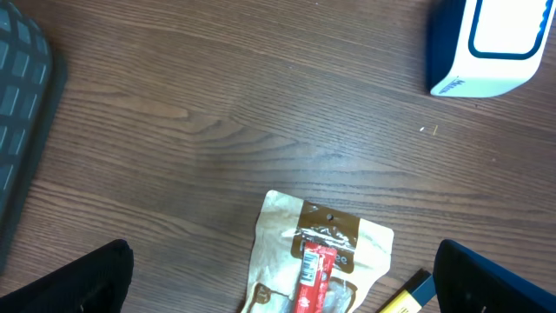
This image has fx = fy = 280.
The spot at (x=538, y=248) appears at a camera distance of 0.33 meters.
The spot at (x=65, y=71) appears at a camera distance of 0.33 meters.
The spot at (x=375, y=235) appears at a camera distance of 0.32 meters.
The spot at (x=104, y=99) appears at a camera distance of 0.33 meters.
